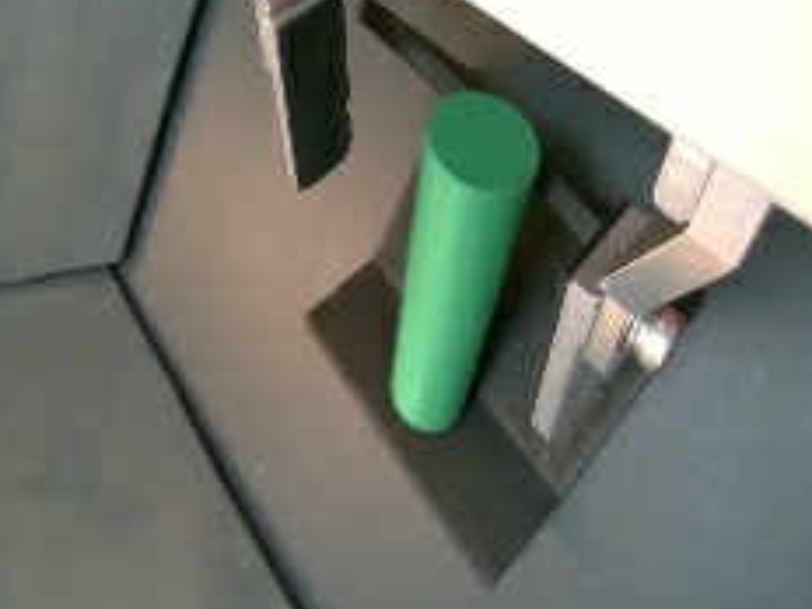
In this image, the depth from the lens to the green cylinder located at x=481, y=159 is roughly 14.8 centimeters.
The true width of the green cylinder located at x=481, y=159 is 3.0 centimeters.
